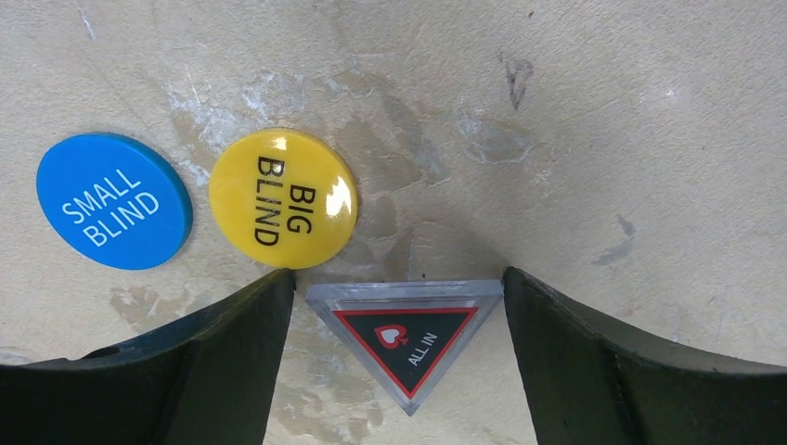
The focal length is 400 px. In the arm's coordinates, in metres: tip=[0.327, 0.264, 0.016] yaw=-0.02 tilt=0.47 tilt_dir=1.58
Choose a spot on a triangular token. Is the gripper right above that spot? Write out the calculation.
Triangular token: pixel (406, 324)
Where the gripper would land: (395, 299)
Offset right in the picture ≈ 0.003 m
Offset up in the picture ≈ -0.010 m
Picture right, in the arm's axes = (cos(yaw), sin(yaw)) = (cos(-0.02), sin(-0.02)) = (1.000, -0.020)
Picture up, in the arm's axes = (-sin(yaw), cos(yaw)) = (0.020, 1.000)
Move = offset right × picture right + offset up × picture up = 0.003 × (1.000, -0.020) + (-0.010) × (0.020, 1.000) = (0.003, -0.010) m
New position = tip + move = (0.327, 0.264) + (0.003, -0.010) = (0.330, 0.254) m
Length of the move = √(0.003² + (-0.010)²) = 0.010 m
Lined up (within 0.02 m)? 0.010 < 0.02, so yes
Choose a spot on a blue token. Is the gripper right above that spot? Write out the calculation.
Blue token: pixel (113, 195)
Where the gripper would land: (395, 299)
Offset right in the picture ≈ -0.095 m
Offset up in the picture ≈ 0.040 m
Picture right, in the arm's axes = (cos(yaw), sin(yaw)) = (cos(-0.02), sin(-0.02)) = (1.000, -0.020)
Picture up, in the arm's axes = (-sin(yaw), cos(yaw)) = (0.020, 1.000)
Move = offset right × picture right + offset up × picture up = -0.095 × (1.000, -0.020) + 0.040 × (0.020, 1.000) = (-0.094, 0.042) m
New position = tip + move = (0.327, 0.264) + (-0.094, 0.042) = (0.233, 0.306) m
Length of the move = √((-0.094)² + 0.042²) = 0.103 m
Lined up (within 0.02 m)? 0.103 ≥ 0.02, so no
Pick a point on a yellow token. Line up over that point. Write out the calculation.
Yellow token: pixel (282, 184)
Where the gripper would land: (395, 299)
Offset right in the picture ≈ -0.037 m
Offset up in the picture ≈ 0.043 m
Picture right, in the arm's axes = (cos(yaw), sin(yaw)) = (cos(-0.02), sin(-0.02)) = (1.000, -0.020)
Picture up, in the arm's axes = (-sin(yaw), cos(yaw)) = (0.020, 1.000)
Move = offset right × picture right + offset up × picture up = -0.037 × (1.000, -0.020) + 0.043 × (0.020, 1.000) = (-0.036, 0.044) m
New position = tip + move = (0.327, 0.264) + (-0.036, 0.044) = (0.291, 0.308) m
Length of the move = √((-0.036)² + 0.044²) = 0.057 m
Lined up before moving (within 0.02 m)? 0.057 ≥ 0.02, so no
